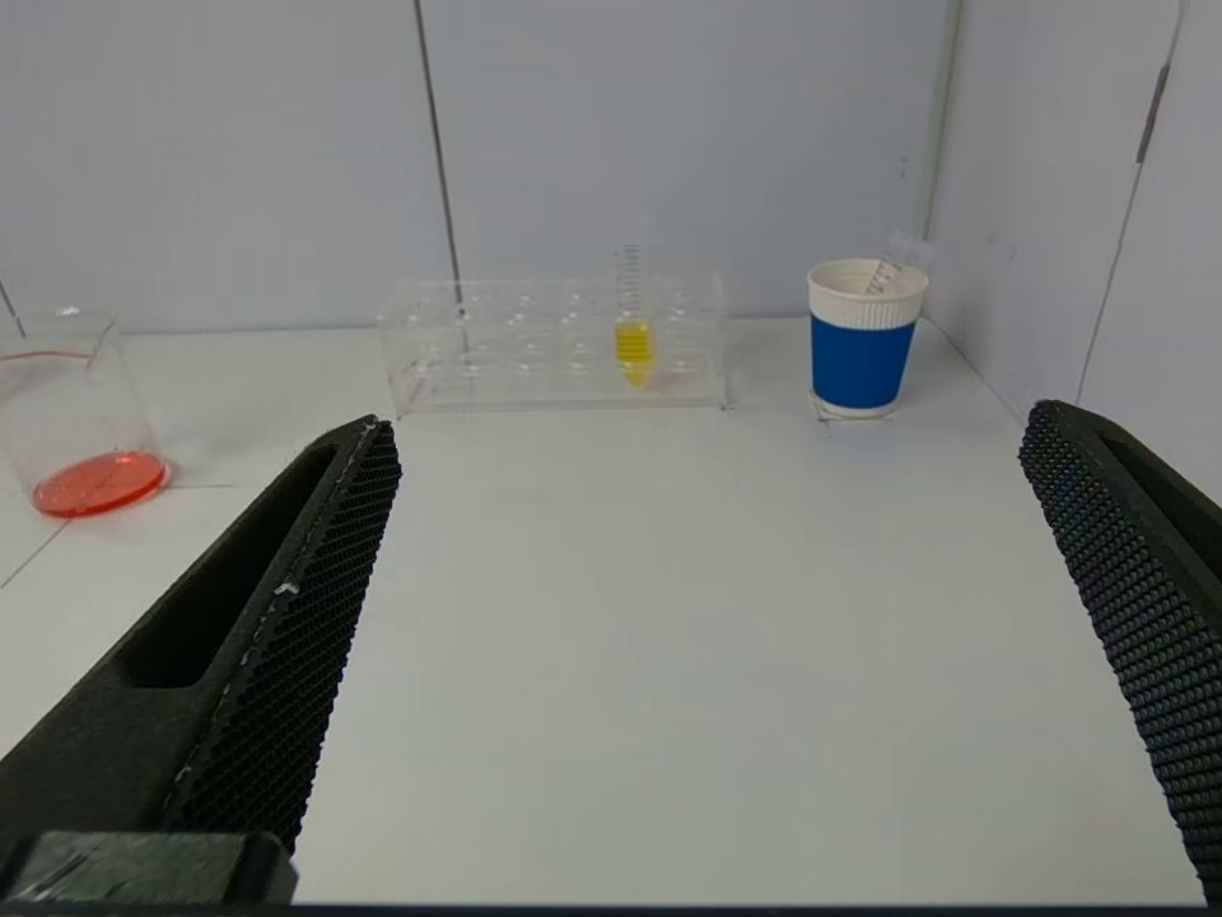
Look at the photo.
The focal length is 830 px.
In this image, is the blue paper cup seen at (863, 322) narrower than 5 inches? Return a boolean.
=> True
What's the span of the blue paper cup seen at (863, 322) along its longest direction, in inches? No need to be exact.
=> Around 4 inches.
